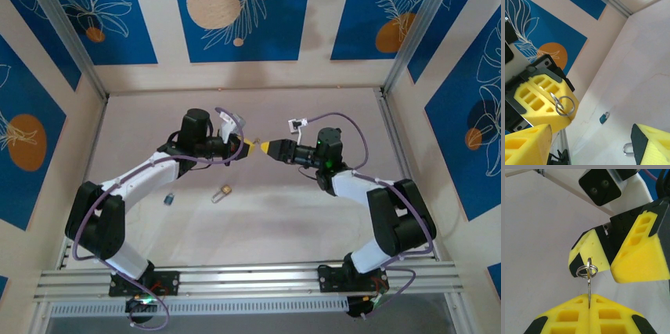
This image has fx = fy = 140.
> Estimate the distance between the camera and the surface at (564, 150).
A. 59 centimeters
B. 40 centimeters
A
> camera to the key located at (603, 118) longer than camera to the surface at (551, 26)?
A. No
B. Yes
A
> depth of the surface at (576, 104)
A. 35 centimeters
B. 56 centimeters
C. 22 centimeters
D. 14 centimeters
D
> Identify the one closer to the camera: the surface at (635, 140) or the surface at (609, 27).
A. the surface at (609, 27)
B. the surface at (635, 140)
B
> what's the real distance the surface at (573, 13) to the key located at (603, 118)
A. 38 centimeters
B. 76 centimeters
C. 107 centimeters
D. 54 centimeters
D
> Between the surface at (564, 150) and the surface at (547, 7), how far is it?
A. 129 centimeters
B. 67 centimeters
B
